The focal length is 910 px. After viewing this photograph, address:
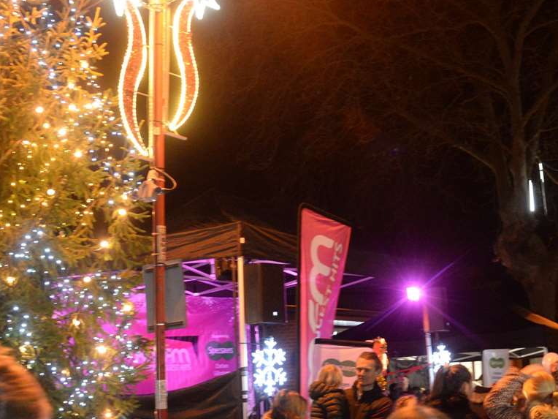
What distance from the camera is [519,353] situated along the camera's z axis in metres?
15.5

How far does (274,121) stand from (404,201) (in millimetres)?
6748

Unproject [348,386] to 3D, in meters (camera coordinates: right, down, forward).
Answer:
(0.86, 2.19, 11.22)

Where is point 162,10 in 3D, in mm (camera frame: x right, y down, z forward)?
(-1019, -1761, 8261)

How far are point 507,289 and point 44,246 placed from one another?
2117 centimetres

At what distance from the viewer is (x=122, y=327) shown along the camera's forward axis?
9425 millimetres

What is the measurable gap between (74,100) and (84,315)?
7.25 ft

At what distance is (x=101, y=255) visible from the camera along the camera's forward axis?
9.46 metres

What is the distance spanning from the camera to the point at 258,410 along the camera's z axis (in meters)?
12.1

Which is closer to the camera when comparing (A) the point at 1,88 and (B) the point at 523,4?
(A) the point at 1,88

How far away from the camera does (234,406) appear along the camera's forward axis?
11.1 metres

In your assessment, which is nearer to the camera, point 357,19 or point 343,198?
point 357,19

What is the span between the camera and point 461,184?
27.4m

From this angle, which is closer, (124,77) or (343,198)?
(124,77)

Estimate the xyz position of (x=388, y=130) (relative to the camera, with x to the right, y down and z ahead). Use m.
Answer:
(2.64, -1.90, 21.83)

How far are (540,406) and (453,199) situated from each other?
21.1 metres

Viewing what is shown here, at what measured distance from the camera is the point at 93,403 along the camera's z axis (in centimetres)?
901

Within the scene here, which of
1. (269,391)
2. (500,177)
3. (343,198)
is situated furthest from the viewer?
(343,198)

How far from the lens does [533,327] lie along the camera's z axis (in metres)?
16.8

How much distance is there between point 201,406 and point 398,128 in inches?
471

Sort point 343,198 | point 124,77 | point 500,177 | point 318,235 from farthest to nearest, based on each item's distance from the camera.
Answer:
point 343,198 > point 500,177 > point 318,235 > point 124,77

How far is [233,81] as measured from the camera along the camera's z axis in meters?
21.3

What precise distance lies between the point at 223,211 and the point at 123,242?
125 inches
